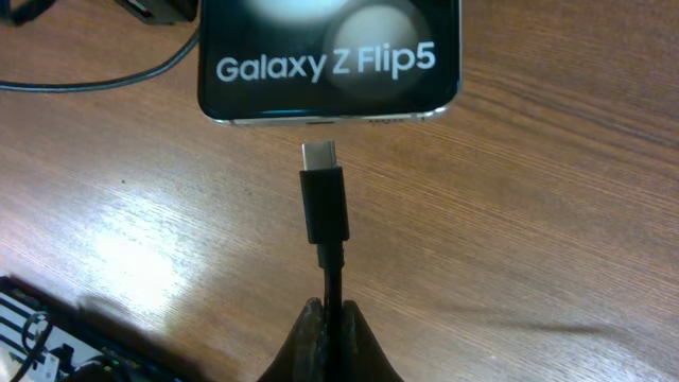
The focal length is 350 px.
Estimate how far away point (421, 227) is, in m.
0.28
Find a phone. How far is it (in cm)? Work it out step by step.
Pixel: (312, 62)
Endpoints: (199, 62), (460, 62)
Span in pixels = 460 - 199 = 261 px
Physical span ≈ 7.0 cm
Depth = focal length * physical span / span in pixels = 350 * 7.0 / 261 = 9.4 cm
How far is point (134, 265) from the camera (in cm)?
35.8
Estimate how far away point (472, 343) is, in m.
0.28
